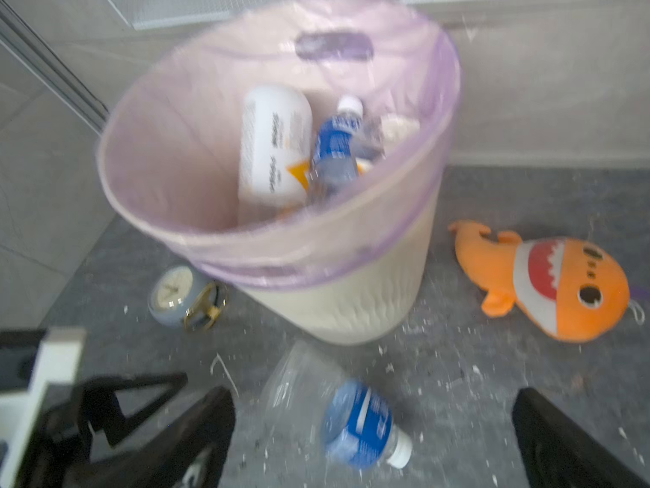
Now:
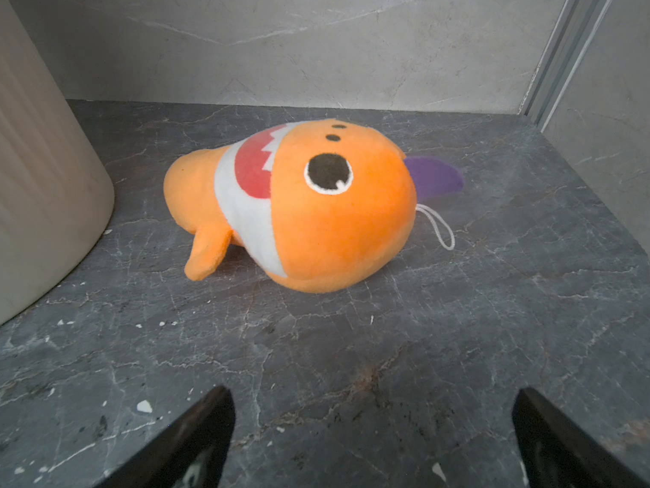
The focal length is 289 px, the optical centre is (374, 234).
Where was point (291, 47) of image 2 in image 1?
[506, 124]
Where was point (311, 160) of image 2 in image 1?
[581, 287]
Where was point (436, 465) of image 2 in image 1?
[621, 430]
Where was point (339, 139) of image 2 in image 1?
[595, 275]
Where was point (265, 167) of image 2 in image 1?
[553, 284]
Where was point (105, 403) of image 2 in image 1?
[459, 364]
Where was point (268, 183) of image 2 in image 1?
[555, 294]
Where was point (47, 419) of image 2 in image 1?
[440, 366]
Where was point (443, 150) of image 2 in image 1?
[627, 215]
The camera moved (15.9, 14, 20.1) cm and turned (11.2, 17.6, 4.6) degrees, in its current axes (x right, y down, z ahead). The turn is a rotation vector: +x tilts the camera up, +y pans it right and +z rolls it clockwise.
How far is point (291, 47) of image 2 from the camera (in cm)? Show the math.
Same point in image 1: (506, 124)
Lens distortion: small, but non-square pixels can throw off triangulation
Estimated depth ≈ 37.0 cm
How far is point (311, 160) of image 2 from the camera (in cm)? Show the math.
Same point in image 1: (581, 287)
Lens distortion: small
Corrected for the turn = (581, 287) rotated by (-11.2, -17.6, -4.6) degrees = (479, 324)
Parallax in x = 479 - 311 = 168 px
Pixels from centre = 479 - 374 = 105 px
Depth = (focal length * move right - pixels from centre * move ahead) / parallax = (289 * 15.9 - 105 * 20.1) / 168 = (4595.1 - 2110.5) / 168 = 2484.6 / 168 = 14.8 cm
